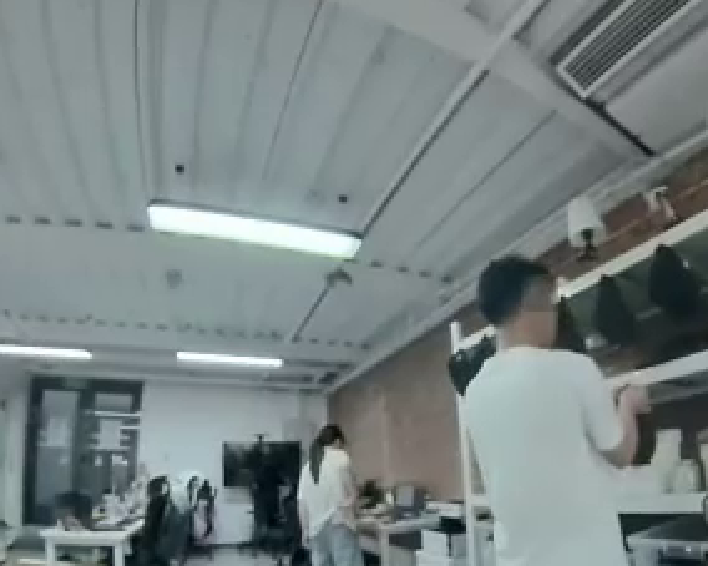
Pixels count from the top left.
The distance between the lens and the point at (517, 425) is 76 cm.
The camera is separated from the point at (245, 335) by 457 cm.
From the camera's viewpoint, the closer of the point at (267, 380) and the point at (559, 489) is the point at (559, 489).
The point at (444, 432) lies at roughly 300 cm from the camera.
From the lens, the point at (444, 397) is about 312 cm away.
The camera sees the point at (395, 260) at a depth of 321 cm.
